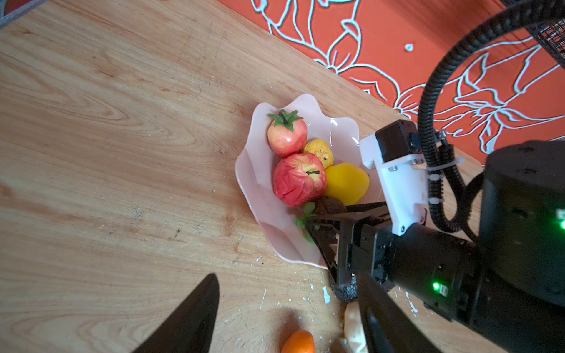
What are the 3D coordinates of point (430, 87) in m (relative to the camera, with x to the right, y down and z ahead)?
(0.094, -0.050, 0.128)

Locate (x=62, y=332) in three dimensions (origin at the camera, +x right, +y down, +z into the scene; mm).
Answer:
(-191, 130, 169)

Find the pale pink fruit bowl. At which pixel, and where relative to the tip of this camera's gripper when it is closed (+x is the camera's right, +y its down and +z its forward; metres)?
(259, 171), offset (-0.036, -0.050, 0.179)

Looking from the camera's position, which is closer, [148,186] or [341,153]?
[148,186]

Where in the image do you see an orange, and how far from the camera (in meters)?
(299, 341), 0.215 meters

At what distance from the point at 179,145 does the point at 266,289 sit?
214 mm

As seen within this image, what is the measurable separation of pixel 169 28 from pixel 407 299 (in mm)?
603

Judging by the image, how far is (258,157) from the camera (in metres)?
0.27

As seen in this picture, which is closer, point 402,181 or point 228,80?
point 402,181

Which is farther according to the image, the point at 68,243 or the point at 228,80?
the point at 228,80

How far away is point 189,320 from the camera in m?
0.07

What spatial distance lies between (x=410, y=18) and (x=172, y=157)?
53.6cm

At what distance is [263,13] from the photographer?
446mm

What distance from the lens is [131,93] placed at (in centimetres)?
27.5

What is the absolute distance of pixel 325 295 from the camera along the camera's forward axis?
0.914 feet

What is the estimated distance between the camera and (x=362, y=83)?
0.54 meters

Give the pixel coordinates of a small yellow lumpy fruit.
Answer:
(320, 150)

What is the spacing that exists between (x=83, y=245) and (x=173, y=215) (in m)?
0.08

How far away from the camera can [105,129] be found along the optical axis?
0.24 meters

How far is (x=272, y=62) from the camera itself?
0.43 metres
